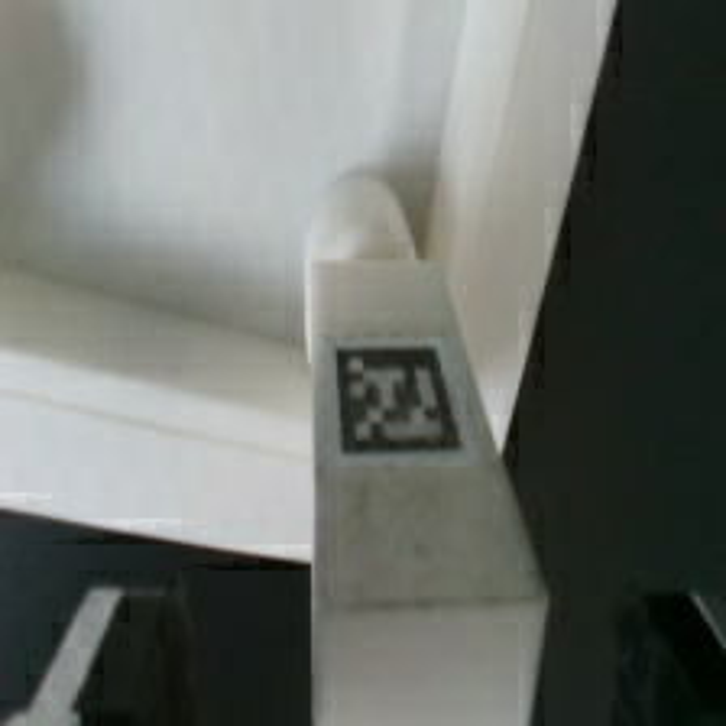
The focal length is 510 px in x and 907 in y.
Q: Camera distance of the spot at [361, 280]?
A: Estimated at 11.4 centimetres.
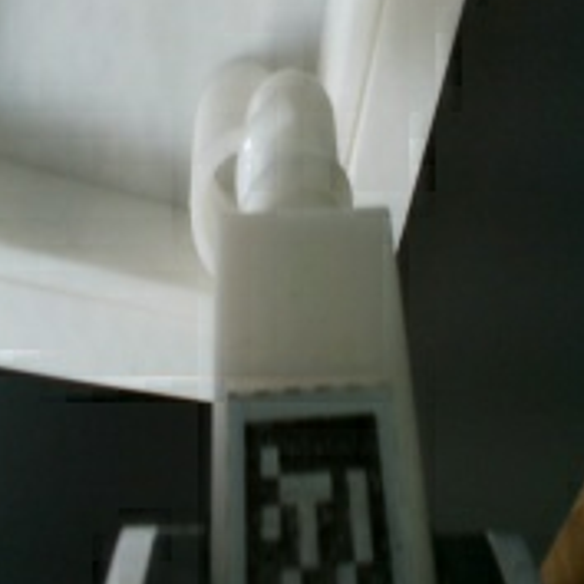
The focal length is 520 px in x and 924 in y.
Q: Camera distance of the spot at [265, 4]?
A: Estimated at 15.5 centimetres.
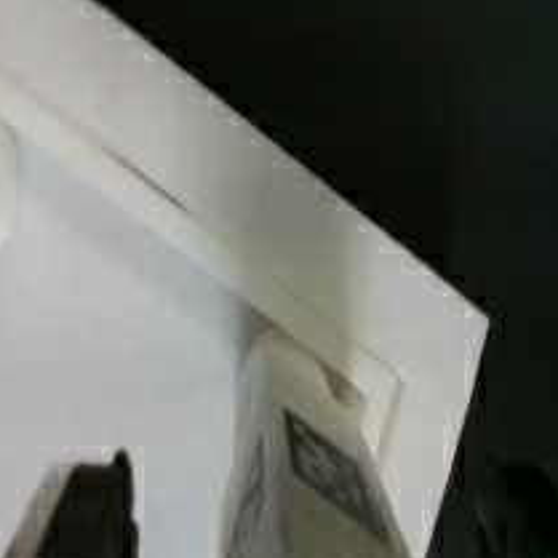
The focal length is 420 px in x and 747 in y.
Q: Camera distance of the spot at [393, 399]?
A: Estimated at 13.1 centimetres.
